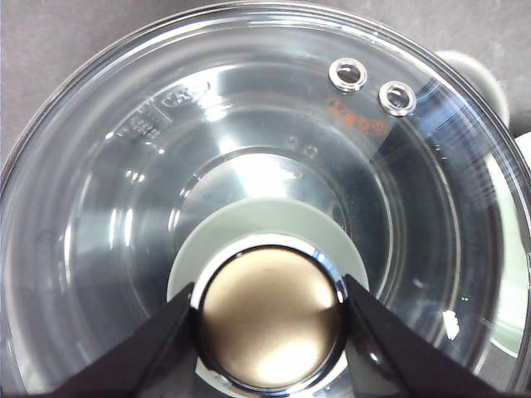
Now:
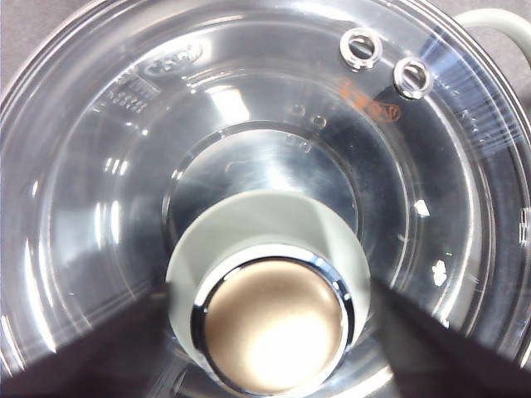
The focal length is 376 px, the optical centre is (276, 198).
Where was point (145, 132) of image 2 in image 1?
[159, 154]
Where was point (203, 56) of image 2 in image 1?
[210, 91]
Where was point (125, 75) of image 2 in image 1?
[145, 105]
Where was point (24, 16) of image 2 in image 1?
[52, 58]
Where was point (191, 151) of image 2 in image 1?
[197, 172]
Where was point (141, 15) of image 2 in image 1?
[163, 56]
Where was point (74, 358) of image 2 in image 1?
on the gripper
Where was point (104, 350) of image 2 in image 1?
on the gripper
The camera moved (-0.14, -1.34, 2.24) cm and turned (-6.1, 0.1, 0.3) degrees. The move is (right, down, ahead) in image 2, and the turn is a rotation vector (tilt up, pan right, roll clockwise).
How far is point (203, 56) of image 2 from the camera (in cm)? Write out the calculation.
In image 1: (210, 91)
Lens distortion: small
Without the rotation = (210, 91) rotated by (6.1, -0.1, -0.3) degrees = (206, 47)
Parallax in y = 47 - 56 = -9 px, too small to triangulate
Depth by eye ≈ 17.2 cm
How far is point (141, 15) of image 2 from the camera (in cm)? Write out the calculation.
In image 1: (163, 56)
Lens distortion: small
Without the rotation = (163, 56) rotated by (6.1, -0.1, -0.3) degrees = (156, 9)
Parallax in x = 156 - 141 = 15 px
Pixels from centre = 156 - 276 = -120 px
Depth = (focal length · move right - pixels from centre · move ahead) / parallax = (376 · (-0.14) - (-120) · 2.24) / 15 = (-52.64 - (-268.8)) / 15 = 216.16 / 15 = 14.4 cm
